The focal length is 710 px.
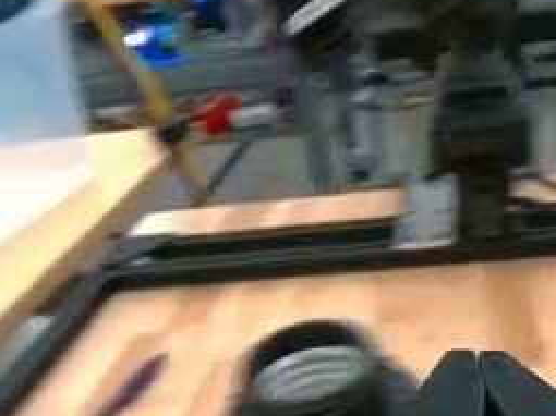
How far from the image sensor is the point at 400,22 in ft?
1.388

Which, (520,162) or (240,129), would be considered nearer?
(520,162)

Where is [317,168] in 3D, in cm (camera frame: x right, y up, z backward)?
(14.1, 13.2, -245.3)

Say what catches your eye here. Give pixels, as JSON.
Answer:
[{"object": "socket", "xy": [301, 399]}]

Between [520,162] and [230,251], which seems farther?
[230,251]

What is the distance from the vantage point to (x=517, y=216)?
24.11 inches

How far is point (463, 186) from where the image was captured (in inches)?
23.71

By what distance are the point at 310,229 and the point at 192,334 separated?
0.522ft

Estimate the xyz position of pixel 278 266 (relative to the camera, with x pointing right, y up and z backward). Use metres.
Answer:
(0.002, -0.054, -0.655)

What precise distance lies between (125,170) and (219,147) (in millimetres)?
1728

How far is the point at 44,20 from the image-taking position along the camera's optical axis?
0.858 meters

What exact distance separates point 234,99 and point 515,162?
79.14 inches

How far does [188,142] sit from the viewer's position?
1062 mm

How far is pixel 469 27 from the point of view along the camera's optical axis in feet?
1.537

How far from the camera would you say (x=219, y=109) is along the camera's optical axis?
8.291 feet

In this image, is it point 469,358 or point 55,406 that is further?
point 55,406

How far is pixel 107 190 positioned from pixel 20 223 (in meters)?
0.112

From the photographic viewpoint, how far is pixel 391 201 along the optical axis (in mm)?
739
